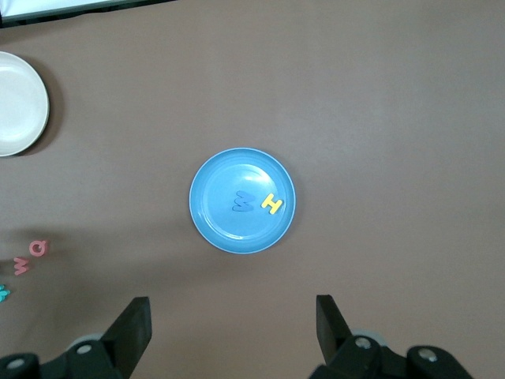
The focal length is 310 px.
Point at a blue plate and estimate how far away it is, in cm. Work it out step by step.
Pixel: (242, 197)
Edge pixels: (189, 200), (295, 200)
Span in the image = 295 - 189 = 106 px
True span ~ 19.7 cm
Distance from the camera = focal length * true span / span in the image = 310 * 19.7 / 106 = 57.6 cm
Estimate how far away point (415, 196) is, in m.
0.575
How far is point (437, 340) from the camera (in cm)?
58.8
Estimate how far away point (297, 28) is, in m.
0.569
